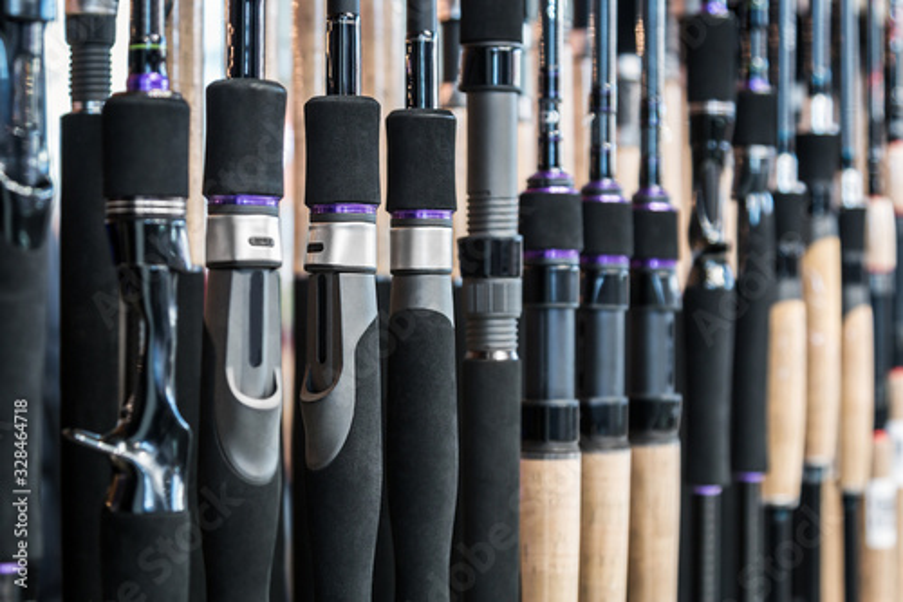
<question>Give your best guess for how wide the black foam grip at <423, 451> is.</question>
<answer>To fit around the black foam grip at <423, 451>, the fingers should spread 0.028 metres.</answer>
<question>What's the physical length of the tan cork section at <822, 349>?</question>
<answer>The estimate for the length of the tan cork section at <822, 349> is 0.121 metres.</answer>
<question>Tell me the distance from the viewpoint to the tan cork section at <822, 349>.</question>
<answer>The range from the camera to the tan cork section at <822, 349> is 1.013 metres.</answer>
